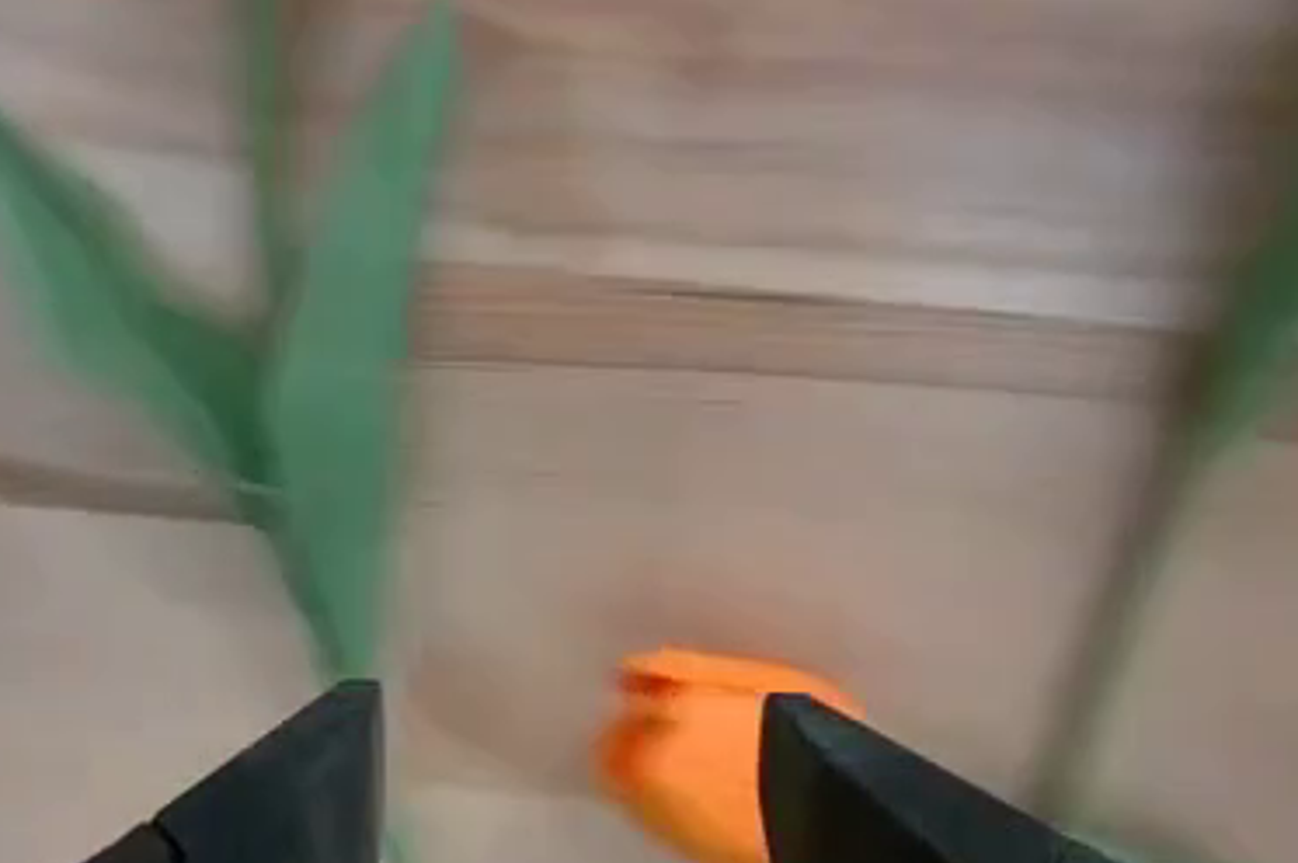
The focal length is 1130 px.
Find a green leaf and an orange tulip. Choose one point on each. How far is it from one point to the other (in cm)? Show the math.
Green leaf: at (339, 367), depth ~ 17.3 cm
Orange tulip: at (704, 749), depth ~ 17.8 cm
Difference across the image ~ 8.2 cm
Depth difference = 17.8 - 17.3 = 0.5 cm
Distance = sqrt(difference across the image**2 + depth difference**2) = sqrt(8.2**2 + 0.5**2) = 8.2 cm
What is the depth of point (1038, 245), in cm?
16.7
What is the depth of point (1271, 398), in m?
0.174
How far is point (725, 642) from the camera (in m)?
0.189
